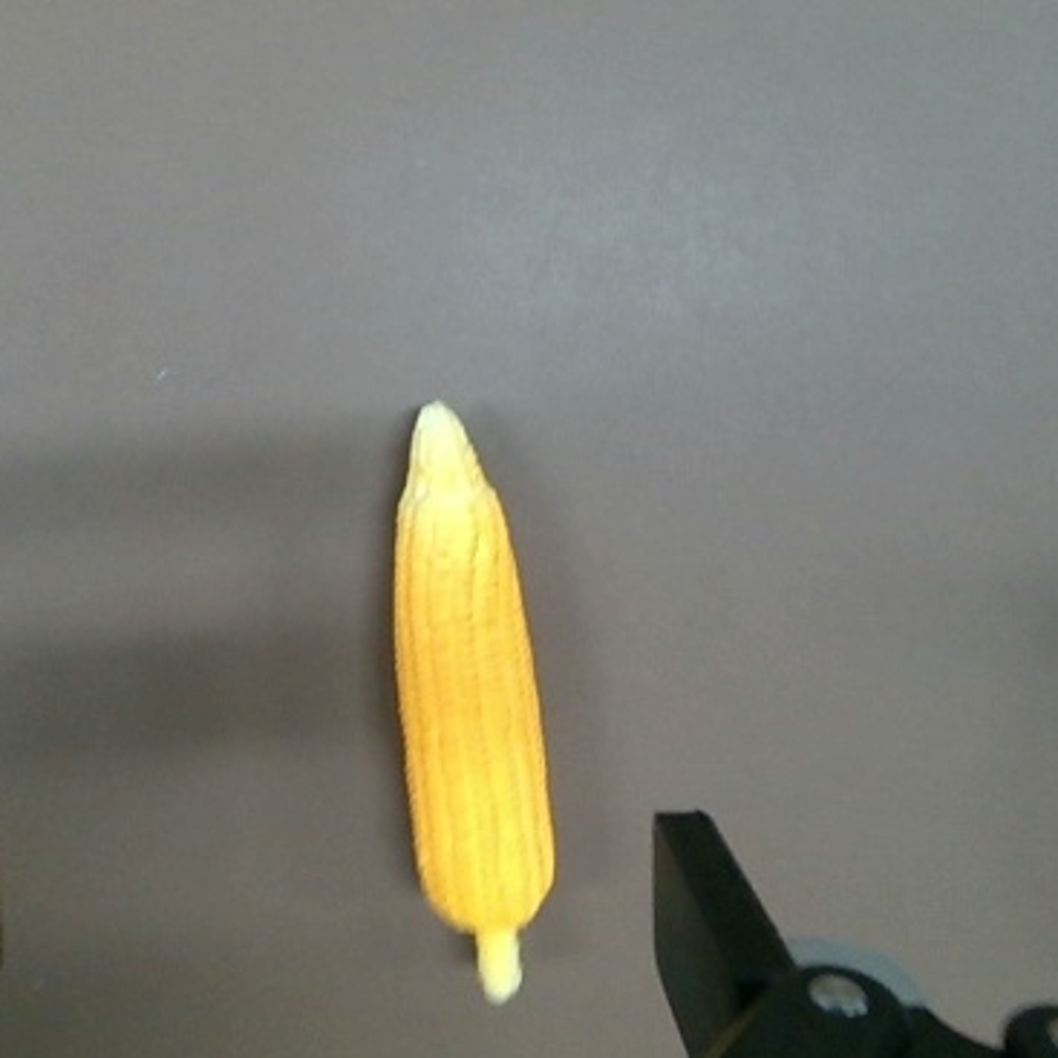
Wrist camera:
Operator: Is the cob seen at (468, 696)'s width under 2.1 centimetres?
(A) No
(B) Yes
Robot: A
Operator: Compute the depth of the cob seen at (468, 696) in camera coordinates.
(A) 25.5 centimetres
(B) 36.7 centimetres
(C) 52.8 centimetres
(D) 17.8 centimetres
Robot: B
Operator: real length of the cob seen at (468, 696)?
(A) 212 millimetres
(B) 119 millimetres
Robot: A
